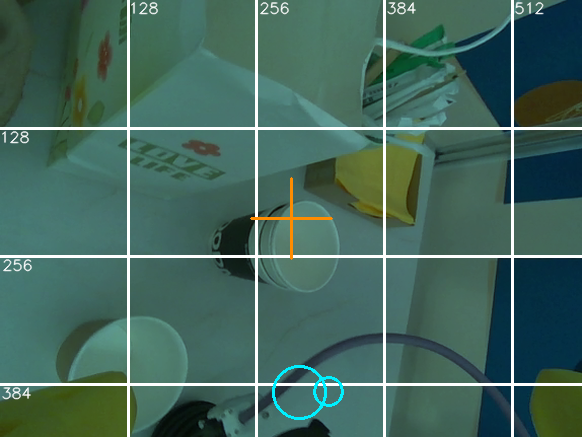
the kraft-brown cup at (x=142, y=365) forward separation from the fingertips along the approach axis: 213 millimeters.
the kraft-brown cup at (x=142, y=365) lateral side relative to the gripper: Left.
